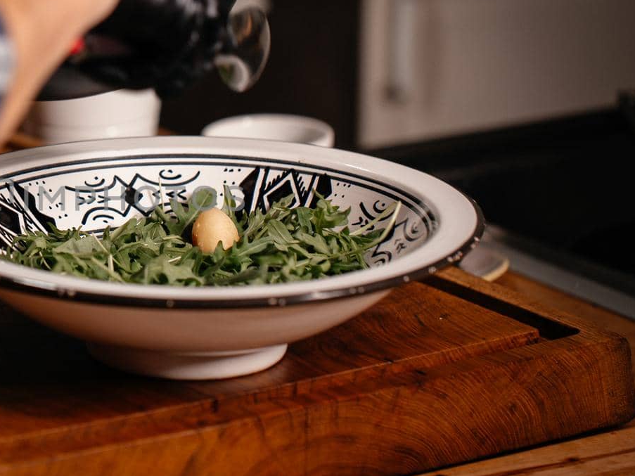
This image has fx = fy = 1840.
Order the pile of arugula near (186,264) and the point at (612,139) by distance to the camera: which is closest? The pile of arugula near (186,264)
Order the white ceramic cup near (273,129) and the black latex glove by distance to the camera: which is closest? The black latex glove
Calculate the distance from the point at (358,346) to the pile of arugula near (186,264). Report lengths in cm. 12.2 cm
